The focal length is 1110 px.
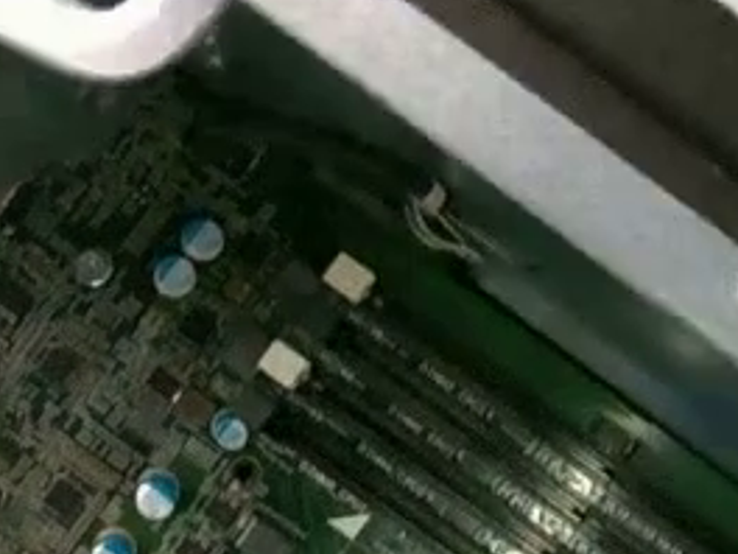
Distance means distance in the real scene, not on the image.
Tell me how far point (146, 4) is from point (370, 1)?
0.051 ft

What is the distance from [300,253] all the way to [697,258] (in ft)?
0.495

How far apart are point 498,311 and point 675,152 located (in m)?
0.153

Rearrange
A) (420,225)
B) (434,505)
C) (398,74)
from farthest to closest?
(434,505) → (420,225) → (398,74)

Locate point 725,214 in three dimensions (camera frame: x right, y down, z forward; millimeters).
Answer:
(24, -4, 79)

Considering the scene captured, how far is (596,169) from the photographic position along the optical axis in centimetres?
7.8

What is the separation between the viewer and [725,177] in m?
0.079

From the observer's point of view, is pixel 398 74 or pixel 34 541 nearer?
pixel 398 74

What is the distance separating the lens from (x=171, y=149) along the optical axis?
0.728ft

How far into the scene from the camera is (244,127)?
215 millimetres

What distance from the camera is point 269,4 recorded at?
75 millimetres

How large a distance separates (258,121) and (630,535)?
0.112m

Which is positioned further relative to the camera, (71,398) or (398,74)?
(71,398)

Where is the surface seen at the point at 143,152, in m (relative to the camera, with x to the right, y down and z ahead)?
(-0.046, -0.025, 0.221)

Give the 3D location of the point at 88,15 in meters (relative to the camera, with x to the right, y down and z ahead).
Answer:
(-0.019, -0.018, 0.075)

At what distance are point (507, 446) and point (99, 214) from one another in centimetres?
9.5

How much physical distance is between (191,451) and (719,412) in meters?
0.099

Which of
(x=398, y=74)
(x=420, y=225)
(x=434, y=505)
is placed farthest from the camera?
(x=434, y=505)

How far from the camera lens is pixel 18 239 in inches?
8.57

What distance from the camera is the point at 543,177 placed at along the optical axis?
0.255 ft

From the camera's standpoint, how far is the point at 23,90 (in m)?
0.105

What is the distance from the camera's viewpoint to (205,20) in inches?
2.99

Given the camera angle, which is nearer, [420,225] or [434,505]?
[420,225]
